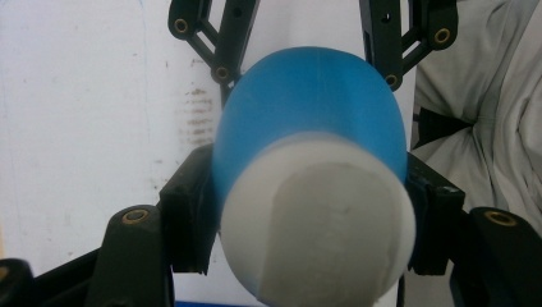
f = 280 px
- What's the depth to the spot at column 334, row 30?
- 29.7 cm
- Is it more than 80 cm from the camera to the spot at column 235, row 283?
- nope
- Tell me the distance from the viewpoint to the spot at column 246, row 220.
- 6.5 cm
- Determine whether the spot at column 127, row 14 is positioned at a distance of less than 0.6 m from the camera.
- yep
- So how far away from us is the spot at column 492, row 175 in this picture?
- 41.3 cm
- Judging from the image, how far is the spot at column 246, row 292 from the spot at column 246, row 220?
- 31.5 cm
